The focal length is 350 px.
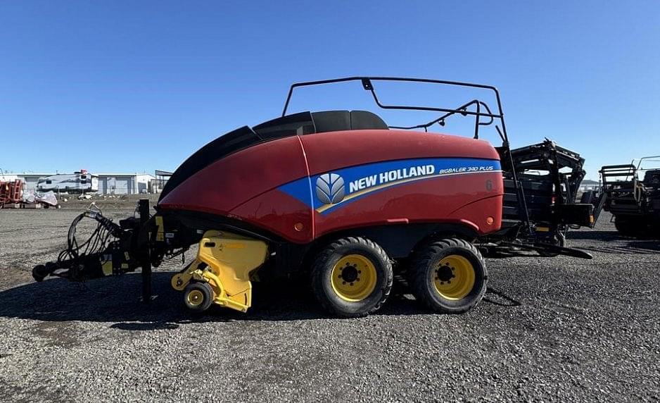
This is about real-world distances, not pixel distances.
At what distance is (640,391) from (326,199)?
9.82 ft

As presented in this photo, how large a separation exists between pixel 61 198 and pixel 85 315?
43.8 m

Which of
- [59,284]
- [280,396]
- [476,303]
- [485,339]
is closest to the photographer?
[280,396]

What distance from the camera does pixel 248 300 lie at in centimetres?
390

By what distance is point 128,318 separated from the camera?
3.99 meters

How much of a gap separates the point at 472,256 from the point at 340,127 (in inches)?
85.4

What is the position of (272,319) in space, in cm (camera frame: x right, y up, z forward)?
(-64, -132, 396)

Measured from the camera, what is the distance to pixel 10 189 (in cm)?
2505

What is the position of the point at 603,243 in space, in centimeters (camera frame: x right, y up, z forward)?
(765, -117, 991)

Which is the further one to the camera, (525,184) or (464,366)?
(525,184)

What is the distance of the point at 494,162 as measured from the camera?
427cm

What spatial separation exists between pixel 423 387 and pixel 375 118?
299cm

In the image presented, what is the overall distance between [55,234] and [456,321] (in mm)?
12443

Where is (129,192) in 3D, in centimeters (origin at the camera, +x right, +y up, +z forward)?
(-3378, 148, 5953)

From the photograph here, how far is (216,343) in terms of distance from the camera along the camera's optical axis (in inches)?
131

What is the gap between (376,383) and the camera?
268 centimetres

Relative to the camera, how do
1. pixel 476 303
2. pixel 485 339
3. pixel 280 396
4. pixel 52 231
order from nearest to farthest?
pixel 280 396, pixel 485 339, pixel 476 303, pixel 52 231

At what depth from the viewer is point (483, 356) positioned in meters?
3.10

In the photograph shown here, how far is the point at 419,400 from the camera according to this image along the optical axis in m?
2.48

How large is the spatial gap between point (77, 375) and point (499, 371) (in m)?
3.35

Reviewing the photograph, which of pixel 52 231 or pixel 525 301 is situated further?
pixel 52 231

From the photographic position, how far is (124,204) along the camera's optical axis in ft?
96.3

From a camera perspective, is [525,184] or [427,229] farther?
[525,184]
